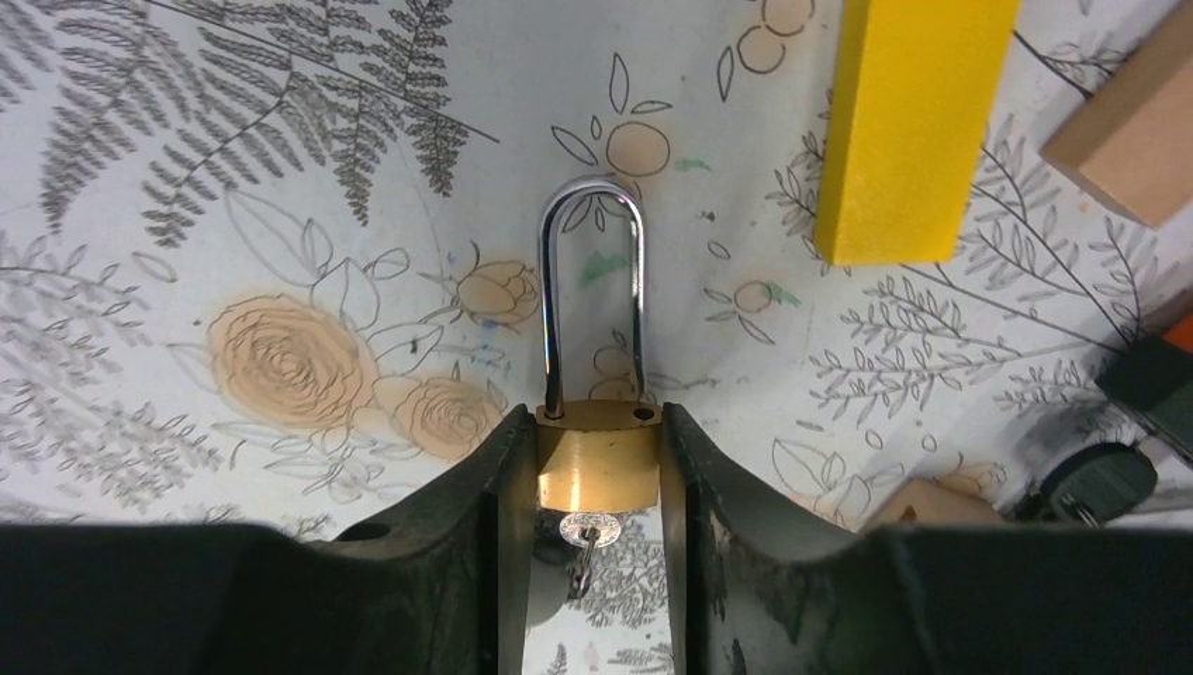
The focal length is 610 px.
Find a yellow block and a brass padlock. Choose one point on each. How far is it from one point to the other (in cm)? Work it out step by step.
Yellow block: pixel (922, 49), depth ≈ 10.2 cm
Brass padlock: pixel (598, 435), depth ≈ 13.5 cm
Difference across the image ≈ 8.9 cm
Depth difference = 13.5 - 10.2 = 3.3 cm
Distance = √(difference across the image² + depth difference²) = √(8.9² + 3.3²) = 9.5 cm
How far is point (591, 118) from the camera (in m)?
0.119
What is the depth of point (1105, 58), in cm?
11.4
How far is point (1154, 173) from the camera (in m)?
0.114
